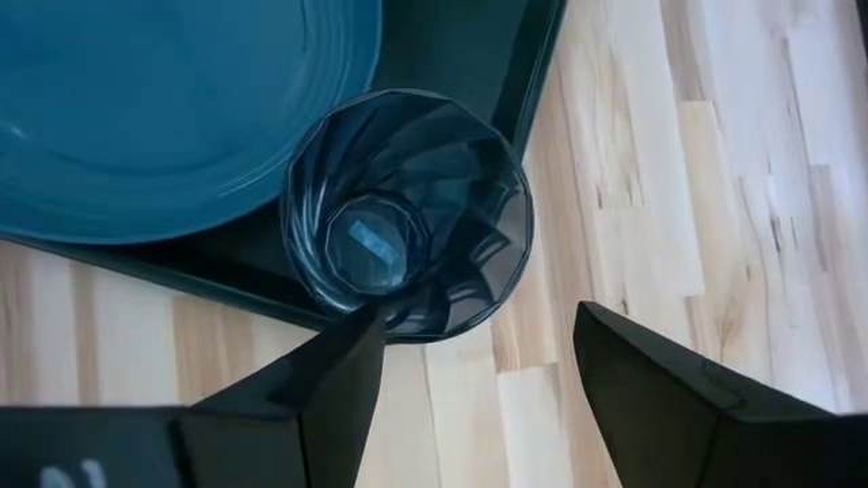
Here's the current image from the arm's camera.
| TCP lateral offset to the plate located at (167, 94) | 161 millimeters left |
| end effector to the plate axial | 152 millimeters |
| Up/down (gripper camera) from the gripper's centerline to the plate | up |
